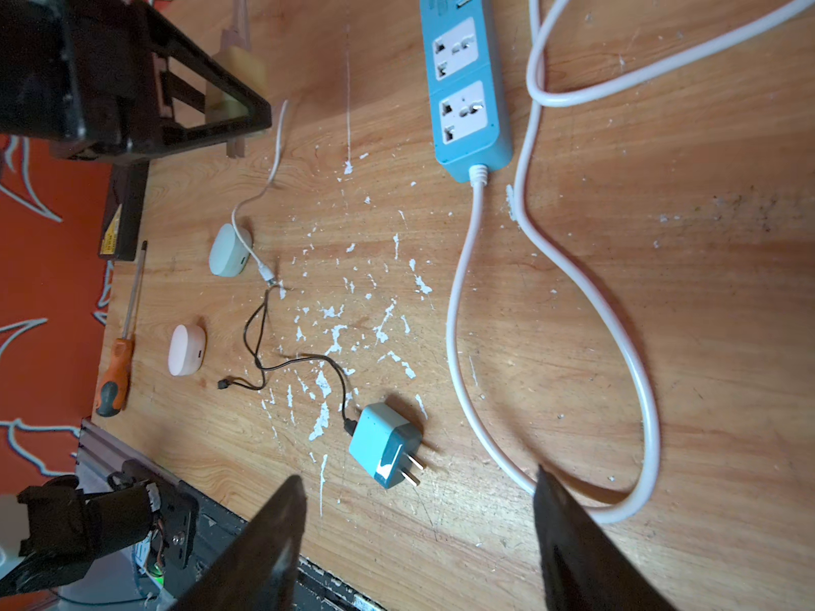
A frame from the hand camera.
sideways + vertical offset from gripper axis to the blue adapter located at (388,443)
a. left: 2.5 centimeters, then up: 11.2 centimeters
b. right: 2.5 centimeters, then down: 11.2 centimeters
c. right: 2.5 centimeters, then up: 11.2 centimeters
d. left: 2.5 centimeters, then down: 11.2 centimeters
d.
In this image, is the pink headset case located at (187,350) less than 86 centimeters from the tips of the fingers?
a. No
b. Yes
b.
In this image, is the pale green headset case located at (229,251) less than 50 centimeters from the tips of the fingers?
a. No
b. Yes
b.
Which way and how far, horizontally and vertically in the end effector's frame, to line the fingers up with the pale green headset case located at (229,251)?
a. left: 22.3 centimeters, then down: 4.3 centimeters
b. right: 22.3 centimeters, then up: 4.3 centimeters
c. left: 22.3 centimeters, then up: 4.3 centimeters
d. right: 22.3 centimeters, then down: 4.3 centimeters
a.
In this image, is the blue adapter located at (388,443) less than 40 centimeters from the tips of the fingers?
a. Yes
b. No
a.
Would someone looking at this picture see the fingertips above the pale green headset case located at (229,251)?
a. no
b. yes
a.
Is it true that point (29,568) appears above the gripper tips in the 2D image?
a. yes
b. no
b.
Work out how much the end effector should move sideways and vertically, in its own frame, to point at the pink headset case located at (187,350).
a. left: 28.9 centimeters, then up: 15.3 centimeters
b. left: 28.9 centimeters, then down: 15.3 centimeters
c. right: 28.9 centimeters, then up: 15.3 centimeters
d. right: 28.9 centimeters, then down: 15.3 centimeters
b.
